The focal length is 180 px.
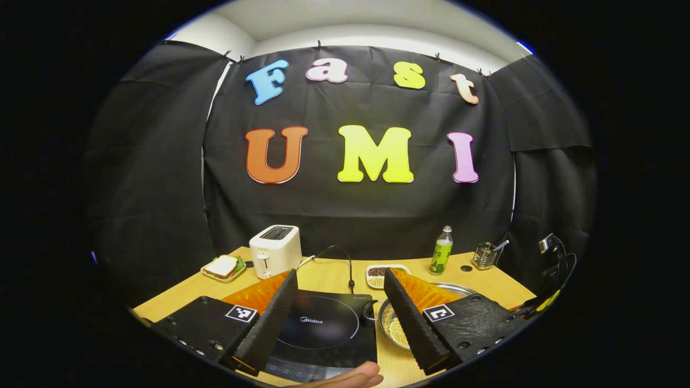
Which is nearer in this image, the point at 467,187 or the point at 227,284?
the point at 227,284

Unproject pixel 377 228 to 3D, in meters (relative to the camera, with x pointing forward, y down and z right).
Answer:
(0.757, 0.178, 0.146)

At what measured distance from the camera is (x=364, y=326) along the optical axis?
0.258 metres

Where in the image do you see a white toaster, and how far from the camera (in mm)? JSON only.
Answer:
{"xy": [275, 250], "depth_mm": 445}

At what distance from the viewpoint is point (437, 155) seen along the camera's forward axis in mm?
721

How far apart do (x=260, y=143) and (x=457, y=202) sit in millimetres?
994

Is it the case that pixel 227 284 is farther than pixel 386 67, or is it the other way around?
pixel 386 67

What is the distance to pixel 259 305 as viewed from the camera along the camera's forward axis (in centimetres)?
7.4

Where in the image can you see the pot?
[392,327]

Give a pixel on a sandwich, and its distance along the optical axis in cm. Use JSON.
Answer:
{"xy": [223, 268], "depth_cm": 41.1}

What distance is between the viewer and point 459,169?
0.706 meters

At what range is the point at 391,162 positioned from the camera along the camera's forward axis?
0.751m

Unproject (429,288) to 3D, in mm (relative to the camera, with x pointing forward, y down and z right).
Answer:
(96, 76, 61)

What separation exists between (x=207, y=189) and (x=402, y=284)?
947 mm

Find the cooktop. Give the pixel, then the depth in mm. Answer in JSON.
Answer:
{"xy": [324, 324], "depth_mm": 260}

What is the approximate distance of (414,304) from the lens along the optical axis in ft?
0.254

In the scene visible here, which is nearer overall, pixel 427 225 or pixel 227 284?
pixel 227 284

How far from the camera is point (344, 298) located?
363 millimetres

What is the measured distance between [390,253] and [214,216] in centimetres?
90.7

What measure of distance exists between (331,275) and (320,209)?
1.093ft

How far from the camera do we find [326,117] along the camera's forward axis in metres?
0.737
